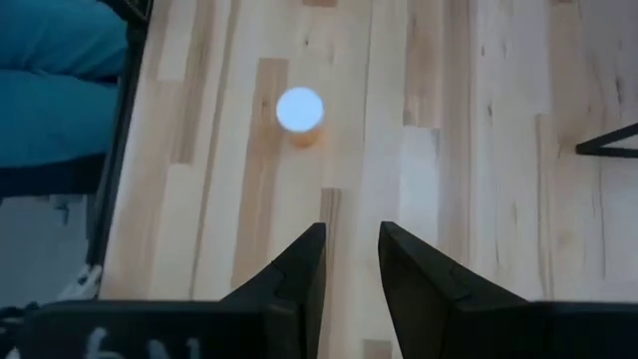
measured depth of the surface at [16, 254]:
106 cm
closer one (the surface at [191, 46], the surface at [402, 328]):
The surface at [402, 328]
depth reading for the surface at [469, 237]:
36 cm
